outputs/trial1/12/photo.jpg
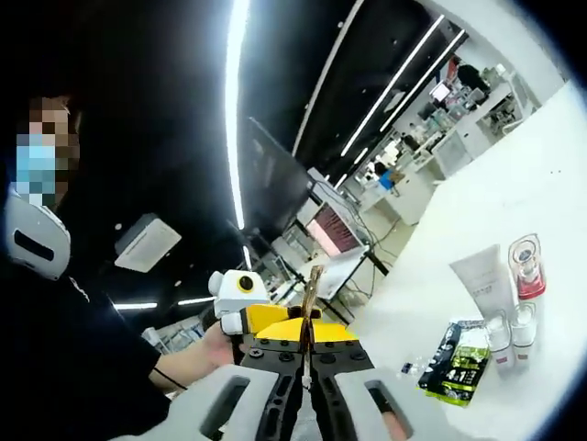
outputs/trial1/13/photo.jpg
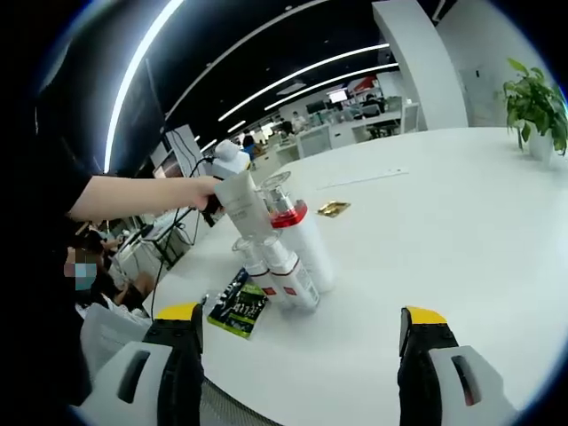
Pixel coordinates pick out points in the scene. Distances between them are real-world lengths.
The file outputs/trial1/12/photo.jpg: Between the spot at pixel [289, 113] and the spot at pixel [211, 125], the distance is 1.45 m.
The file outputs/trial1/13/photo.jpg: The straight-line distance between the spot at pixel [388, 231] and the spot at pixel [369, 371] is 0.23 m.
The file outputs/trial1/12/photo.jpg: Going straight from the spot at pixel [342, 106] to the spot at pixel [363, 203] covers 2.18 m.
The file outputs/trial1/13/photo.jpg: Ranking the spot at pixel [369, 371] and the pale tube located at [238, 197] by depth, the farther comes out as the pale tube located at [238, 197].
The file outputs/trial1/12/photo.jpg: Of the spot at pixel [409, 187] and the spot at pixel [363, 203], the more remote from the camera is the spot at pixel [363, 203].
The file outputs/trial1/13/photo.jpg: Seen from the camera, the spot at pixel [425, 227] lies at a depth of 0.26 m.
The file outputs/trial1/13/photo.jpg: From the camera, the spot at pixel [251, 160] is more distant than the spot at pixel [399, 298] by 2.73 m.
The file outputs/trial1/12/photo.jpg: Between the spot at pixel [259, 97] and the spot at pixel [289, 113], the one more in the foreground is the spot at pixel [259, 97].
